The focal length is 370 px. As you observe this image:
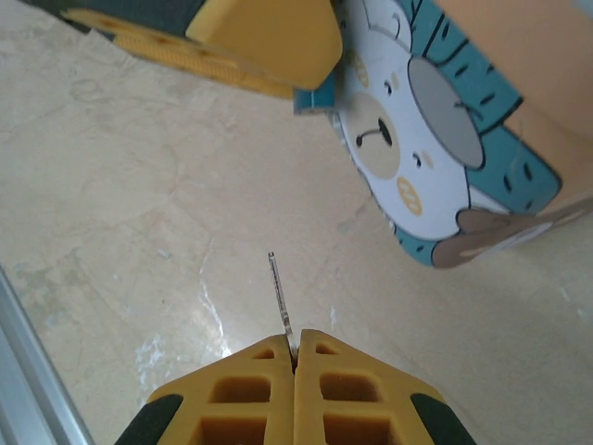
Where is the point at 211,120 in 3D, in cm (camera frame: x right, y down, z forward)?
(-5.4, -6.5, 23.8)

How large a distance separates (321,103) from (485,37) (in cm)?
4.6

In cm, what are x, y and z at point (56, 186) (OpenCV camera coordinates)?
(-17.7, -2.5, 26.9)

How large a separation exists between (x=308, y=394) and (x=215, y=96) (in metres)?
0.219

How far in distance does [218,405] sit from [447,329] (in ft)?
0.418

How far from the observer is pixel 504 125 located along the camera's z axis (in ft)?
0.224

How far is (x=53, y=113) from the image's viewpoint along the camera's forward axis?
297 mm

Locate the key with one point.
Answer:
[278,292]

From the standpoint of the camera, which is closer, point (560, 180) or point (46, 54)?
point (560, 180)

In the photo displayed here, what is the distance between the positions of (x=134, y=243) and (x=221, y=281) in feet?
0.227

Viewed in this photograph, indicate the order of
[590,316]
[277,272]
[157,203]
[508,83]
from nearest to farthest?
1. [508,83]
2. [590,316]
3. [277,272]
4. [157,203]

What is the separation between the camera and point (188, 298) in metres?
0.205

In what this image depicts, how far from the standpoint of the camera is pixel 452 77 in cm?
7.5

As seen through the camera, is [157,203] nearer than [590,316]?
No

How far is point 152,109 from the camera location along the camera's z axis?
0.260m

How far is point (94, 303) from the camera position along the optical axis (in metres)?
0.226

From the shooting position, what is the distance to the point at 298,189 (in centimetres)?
20.3

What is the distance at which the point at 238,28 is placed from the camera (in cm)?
7.8

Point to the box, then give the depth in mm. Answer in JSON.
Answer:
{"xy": [445, 139], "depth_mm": 81}
